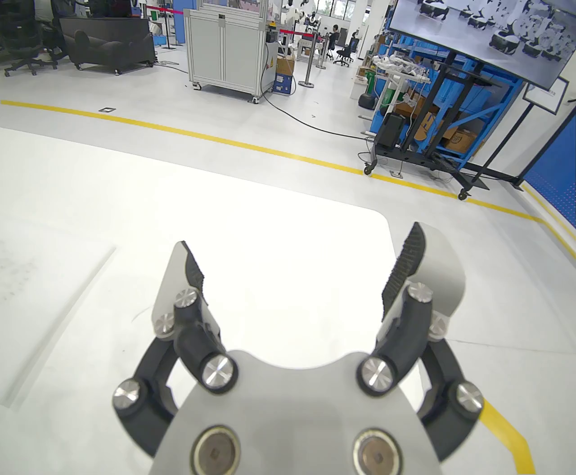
If I'm looking through this camera, how far away is the spot at (x=152, y=50)? Use cm. Round it. Don't use digits. -> Three hundred six centimetres
Which of the two, the spot at (x=290, y=88) or the spot at (x=155, y=214), is further from the camera? -> The spot at (x=290, y=88)
please estimate depth for the spot at (x=64, y=228)
Use cm. Round it. Don't use digits. -> Twenty-nine centimetres
Of the two, the spot at (x=494, y=50) and the spot at (x=501, y=156), which one is farther back? -> The spot at (x=501, y=156)
If you stretched a string from the spot at (x=501, y=156) straight to the spot at (x=494, y=50), how long would it be? Use cm. Round it. Don't use digits. -> One hundred forty-four centimetres
